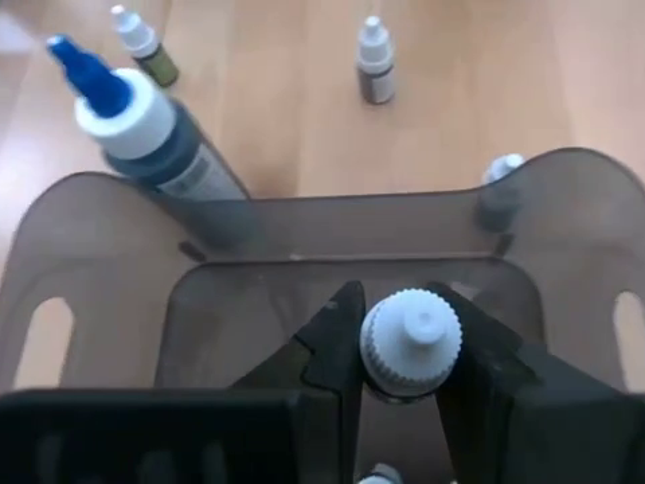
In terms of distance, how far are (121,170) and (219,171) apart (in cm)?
3.8

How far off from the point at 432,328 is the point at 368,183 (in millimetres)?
161

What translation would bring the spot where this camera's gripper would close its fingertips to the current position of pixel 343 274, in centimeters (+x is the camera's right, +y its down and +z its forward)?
(-0.8, -0.3, 10.0)

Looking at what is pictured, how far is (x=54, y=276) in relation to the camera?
161 mm

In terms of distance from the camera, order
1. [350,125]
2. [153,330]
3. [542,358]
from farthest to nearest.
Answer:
[350,125] > [153,330] > [542,358]

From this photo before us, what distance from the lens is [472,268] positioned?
0.645 ft

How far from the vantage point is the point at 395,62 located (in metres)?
0.247

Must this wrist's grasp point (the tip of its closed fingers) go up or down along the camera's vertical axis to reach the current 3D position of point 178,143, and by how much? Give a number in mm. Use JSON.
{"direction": "up", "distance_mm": 53}

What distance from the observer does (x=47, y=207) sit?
152mm

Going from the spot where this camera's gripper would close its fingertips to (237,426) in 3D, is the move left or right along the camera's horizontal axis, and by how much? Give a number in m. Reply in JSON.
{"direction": "left", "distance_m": 0.025}

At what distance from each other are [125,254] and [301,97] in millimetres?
130

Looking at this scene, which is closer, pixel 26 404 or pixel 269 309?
pixel 26 404

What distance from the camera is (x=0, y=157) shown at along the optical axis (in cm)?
27.9

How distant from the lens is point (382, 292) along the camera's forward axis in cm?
20.1

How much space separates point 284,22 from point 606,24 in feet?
0.616

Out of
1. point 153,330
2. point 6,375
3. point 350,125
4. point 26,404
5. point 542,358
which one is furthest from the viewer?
point 350,125

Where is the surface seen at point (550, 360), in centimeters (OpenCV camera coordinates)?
(3.6, 1.9, 6.7)

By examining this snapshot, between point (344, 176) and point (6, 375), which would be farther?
point (344, 176)

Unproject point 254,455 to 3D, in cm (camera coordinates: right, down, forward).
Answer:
(-0.6, 1.7, 3.6)

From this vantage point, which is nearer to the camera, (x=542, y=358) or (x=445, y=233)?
(x=542, y=358)

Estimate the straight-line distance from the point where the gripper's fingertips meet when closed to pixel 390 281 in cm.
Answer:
9.5

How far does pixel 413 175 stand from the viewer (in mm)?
220

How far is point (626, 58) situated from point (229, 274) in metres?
0.238

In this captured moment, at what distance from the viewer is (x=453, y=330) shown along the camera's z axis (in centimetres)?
7.5

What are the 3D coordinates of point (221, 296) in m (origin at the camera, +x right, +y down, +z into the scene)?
(-0.049, 0.027, 0.217)

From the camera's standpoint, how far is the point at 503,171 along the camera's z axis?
6.68 inches

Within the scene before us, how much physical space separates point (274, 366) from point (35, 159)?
10.74 inches
